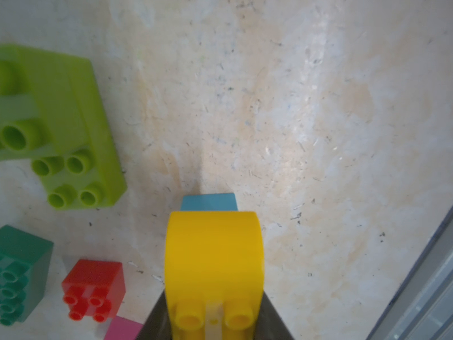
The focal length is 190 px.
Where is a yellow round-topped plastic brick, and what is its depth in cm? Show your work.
Position in the image: (213, 247)
Edge pixels: (164, 275), (264, 275)
Size in pixels = 264 − 164 = 100 px
Real size ≈ 3.4 cm
Distance from the camera = focal length × real size ÷ size in pixels = 190 × 3.4 ÷ 100 = 6.5 cm
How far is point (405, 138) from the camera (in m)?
0.103
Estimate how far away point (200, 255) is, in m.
0.064
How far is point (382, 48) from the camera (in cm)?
8.5
